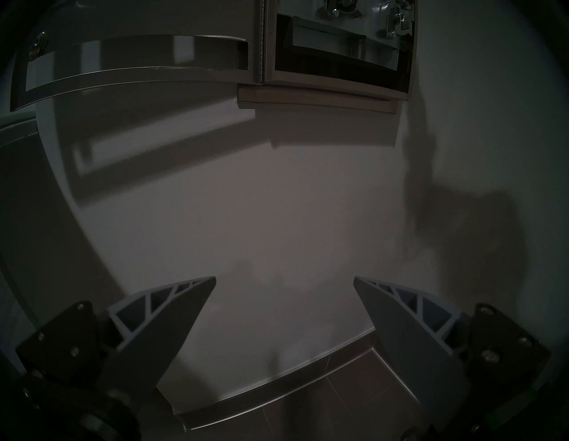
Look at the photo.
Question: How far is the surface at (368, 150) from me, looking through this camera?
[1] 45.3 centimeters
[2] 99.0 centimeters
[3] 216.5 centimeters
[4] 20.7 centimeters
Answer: 1

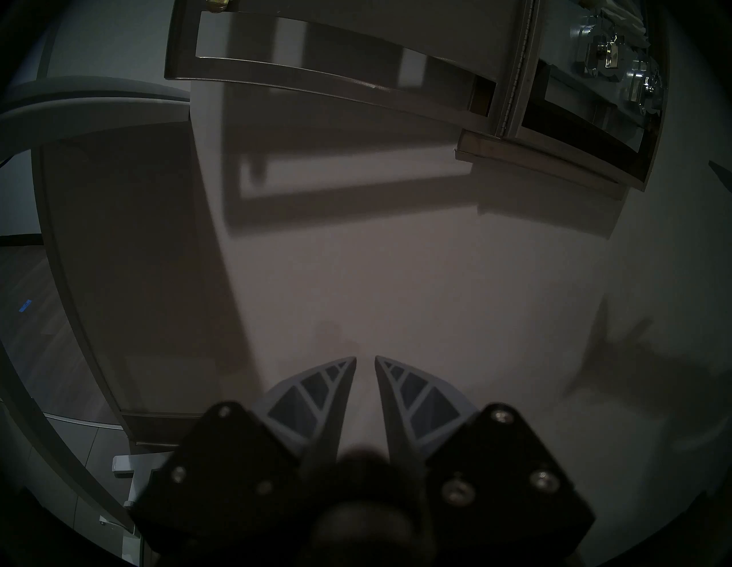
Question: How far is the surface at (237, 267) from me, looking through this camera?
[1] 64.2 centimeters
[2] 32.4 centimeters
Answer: 2

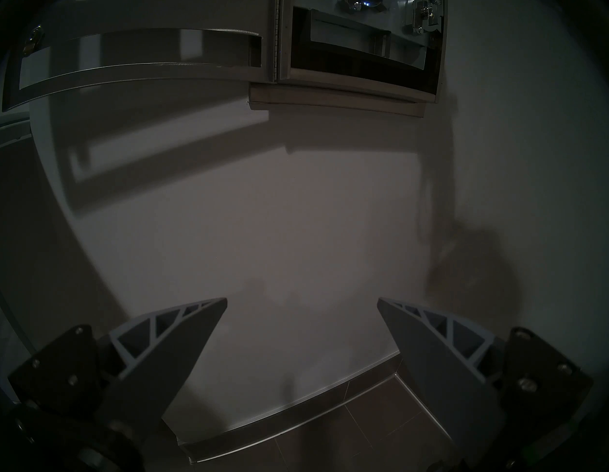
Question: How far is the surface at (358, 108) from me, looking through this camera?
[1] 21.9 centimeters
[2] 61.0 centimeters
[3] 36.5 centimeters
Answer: 3

